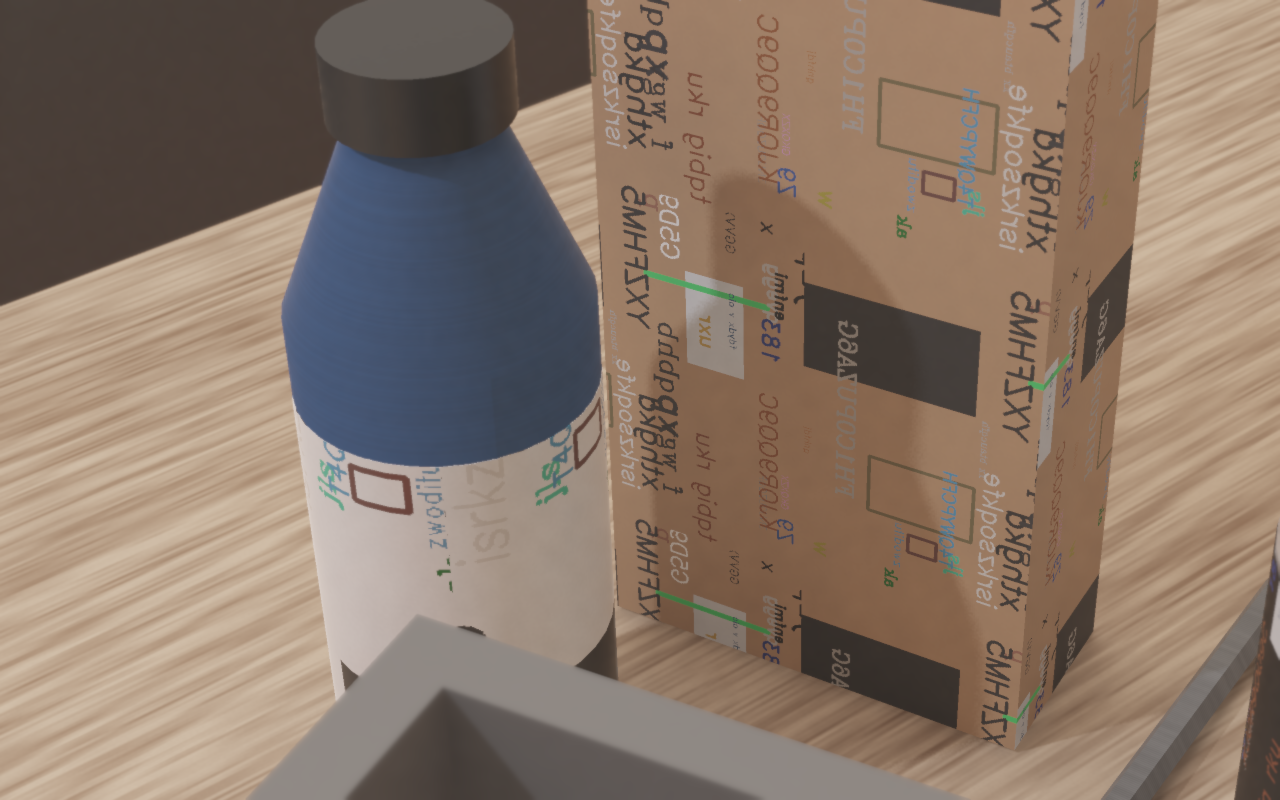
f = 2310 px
Prompt: Depth reading at the bottle at (x=445, y=354)?
Response: 35.4 cm

Prompt: distance from camera to the point at (x=643, y=297)?
Response: 42.8 cm

Prompt: Camera distance of the point at (x=1089, y=364)?
Response: 41.0 cm

Prompt: Say which is nearer to the lens: the point at (x=336, y=479) or the point at (x=1, y=587).
Response: The point at (x=336, y=479)

Prompt: Pick the nearer of the point at (x=127, y=149) and the point at (x=1121, y=1).
Response: The point at (x=1121, y=1)

Prompt: Where along the depth axis is the point at (x=764, y=322), counting from the camera?
Response: 41.5 cm

Prompt: Distance from the point at (x=127, y=149) to the bottle at (x=445, y=354)?
Response: 38.0 cm

